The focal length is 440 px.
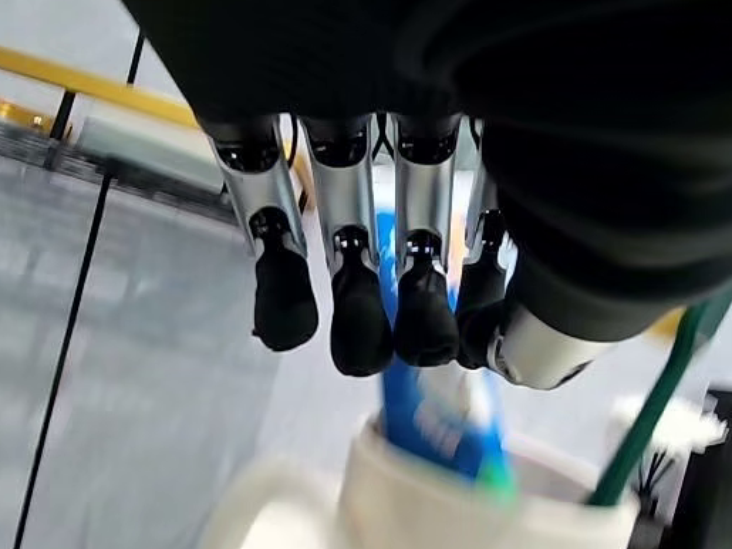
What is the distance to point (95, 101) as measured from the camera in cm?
32.5

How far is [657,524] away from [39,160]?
0.618 meters

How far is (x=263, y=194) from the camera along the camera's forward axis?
0.117 metres

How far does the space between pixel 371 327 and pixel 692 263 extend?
0.074 meters

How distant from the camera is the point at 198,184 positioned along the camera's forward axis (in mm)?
332

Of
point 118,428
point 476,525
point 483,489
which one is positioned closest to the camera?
point 476,525

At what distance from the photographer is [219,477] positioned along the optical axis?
394mm

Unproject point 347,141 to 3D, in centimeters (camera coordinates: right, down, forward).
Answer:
(-0.4, -3.2, 11.2)

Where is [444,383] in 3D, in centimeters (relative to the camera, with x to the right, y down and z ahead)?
(2.8, 3.9, 15.4)

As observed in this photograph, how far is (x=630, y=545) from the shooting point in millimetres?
353

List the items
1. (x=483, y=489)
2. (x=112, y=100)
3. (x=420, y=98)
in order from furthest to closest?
(x=112, y=100) → (x=483, y=489) → (x=420, y=98)

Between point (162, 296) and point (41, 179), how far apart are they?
0.149 m

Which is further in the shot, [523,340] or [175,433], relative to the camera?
[175,433]

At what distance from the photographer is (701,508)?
1.116 ft

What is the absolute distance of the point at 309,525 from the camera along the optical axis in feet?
0.998

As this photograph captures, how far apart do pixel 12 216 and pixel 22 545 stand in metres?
0.286

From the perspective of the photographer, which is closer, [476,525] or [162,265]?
[476,525]

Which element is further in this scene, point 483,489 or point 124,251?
point 124,251

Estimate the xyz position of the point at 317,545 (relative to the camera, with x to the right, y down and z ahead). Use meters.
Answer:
(-0.032, 0.181, 0.282)

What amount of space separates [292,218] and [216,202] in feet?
0.848

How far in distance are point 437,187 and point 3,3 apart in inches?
21.55

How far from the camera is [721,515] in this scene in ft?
1.067

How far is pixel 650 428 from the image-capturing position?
122 millimetres
